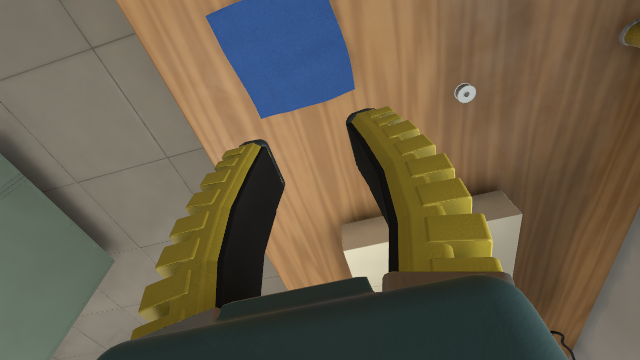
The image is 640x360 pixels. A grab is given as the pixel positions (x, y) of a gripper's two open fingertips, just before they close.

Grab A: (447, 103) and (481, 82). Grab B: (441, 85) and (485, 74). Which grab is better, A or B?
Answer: A

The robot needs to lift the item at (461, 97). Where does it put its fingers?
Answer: [[449, 105], [478, 76]]

